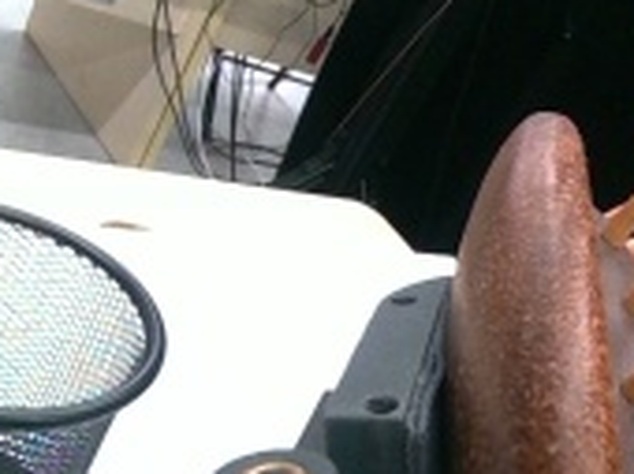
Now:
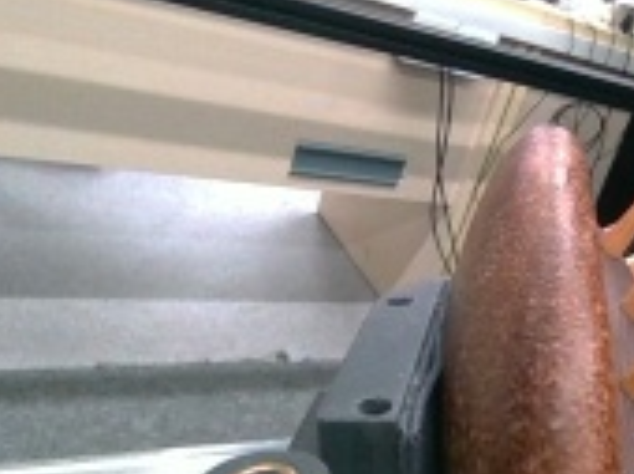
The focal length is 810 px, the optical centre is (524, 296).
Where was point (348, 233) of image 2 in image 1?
[61, 57]
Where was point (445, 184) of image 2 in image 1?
[171, 9]
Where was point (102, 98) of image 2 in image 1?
out of view
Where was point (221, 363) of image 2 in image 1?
out of view
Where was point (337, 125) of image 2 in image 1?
out of view
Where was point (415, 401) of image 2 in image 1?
on the gripper
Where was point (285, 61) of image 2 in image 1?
out of view
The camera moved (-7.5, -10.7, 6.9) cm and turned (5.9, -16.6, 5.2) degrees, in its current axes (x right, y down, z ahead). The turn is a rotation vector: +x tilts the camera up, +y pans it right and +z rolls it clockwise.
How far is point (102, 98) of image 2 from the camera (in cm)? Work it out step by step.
Match in image 1: out of view, so can't triangulate
Estimated depth ≈ 117.5 cm
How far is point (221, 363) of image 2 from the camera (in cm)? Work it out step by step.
Match in image 1: out of view, so can't triangulate
Estimated depth ≈ 142.6 cm
